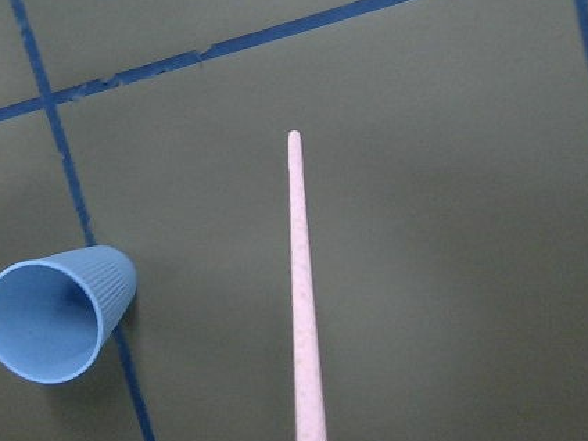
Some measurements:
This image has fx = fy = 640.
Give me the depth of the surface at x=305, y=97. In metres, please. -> 0.472 metres
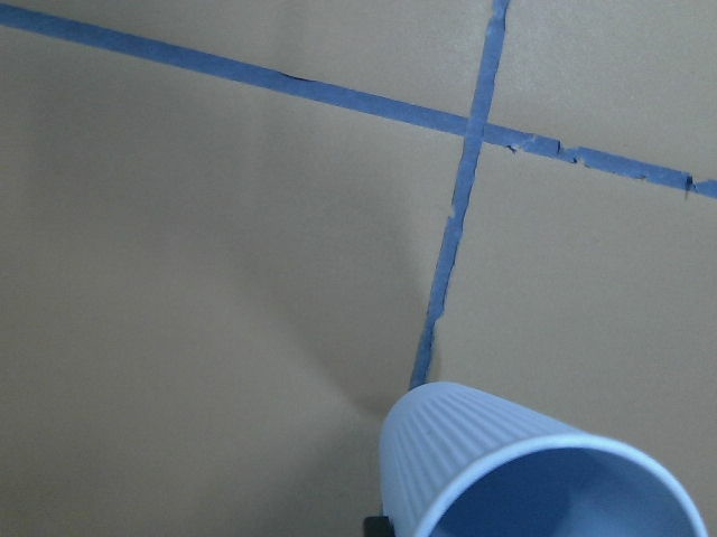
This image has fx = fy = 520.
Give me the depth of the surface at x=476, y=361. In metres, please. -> 0.281 metres
